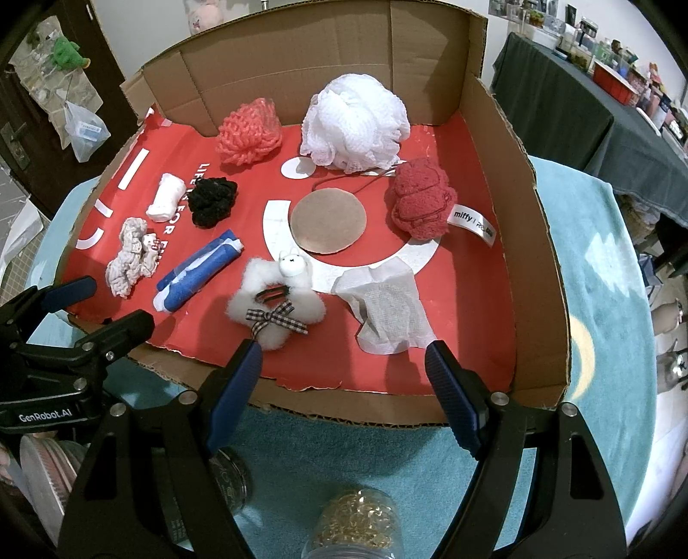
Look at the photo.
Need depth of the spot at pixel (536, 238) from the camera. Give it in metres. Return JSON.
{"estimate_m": 0.098}
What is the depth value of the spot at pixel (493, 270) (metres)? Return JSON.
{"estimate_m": 0.141}
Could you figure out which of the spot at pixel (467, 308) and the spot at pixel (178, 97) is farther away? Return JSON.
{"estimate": "spot at pixel (178, 97)"}
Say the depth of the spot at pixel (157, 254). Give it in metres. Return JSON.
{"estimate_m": 0.193}
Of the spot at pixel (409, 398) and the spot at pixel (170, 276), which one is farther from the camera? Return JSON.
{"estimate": "spot at pixel (170, 276)"}
